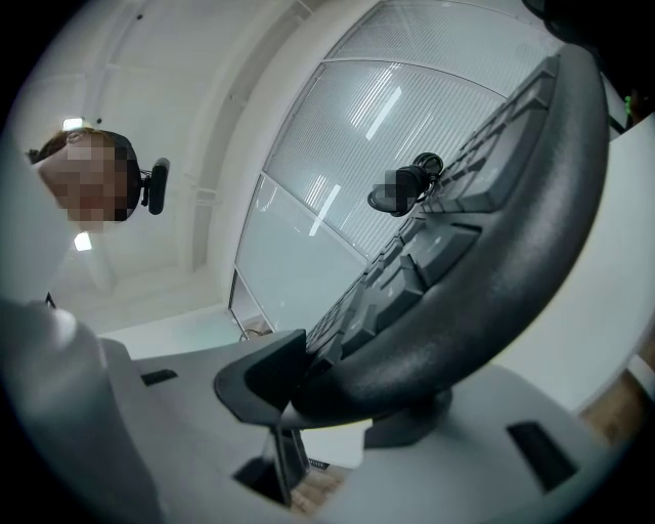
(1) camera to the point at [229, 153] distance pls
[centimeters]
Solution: 158.3 centimeters
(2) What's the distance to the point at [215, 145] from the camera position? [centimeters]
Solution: 147.9 centimeters
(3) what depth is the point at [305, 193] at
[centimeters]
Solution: 95.7 centimeters
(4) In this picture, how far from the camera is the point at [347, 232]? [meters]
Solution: 0.814 meters
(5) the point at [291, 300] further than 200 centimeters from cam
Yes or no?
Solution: no
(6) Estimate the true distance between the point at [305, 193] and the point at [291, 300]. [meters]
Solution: 0.771 meters
